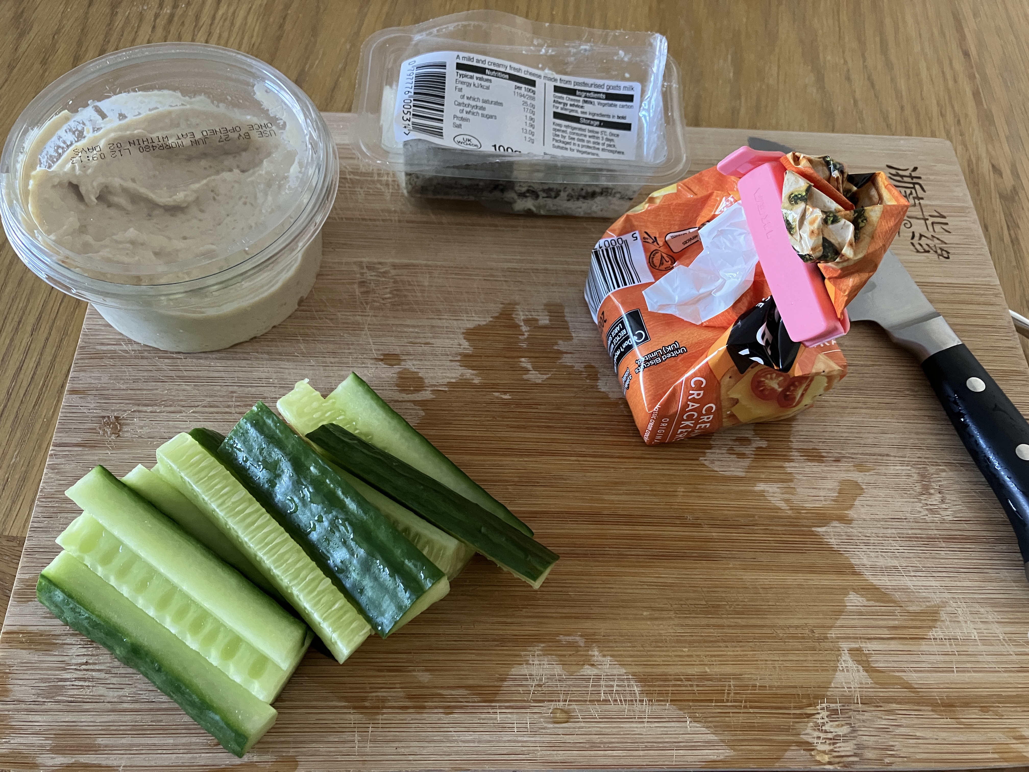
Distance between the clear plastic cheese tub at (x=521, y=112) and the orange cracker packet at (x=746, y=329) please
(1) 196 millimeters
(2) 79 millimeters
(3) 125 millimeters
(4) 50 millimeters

(3) 125 millimeters

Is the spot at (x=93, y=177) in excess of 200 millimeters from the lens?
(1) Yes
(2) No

(1) Yes

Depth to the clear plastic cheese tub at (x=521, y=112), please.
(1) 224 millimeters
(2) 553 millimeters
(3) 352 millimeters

(3) 352 millimeters

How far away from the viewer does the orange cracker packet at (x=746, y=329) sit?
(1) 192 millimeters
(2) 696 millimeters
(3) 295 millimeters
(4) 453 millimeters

(3) 295 millimeters

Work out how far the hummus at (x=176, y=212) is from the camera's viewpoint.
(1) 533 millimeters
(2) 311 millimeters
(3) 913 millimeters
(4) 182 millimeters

(2) 311 millimeters

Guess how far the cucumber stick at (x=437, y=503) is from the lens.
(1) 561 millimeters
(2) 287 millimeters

(2) 287 millimeters

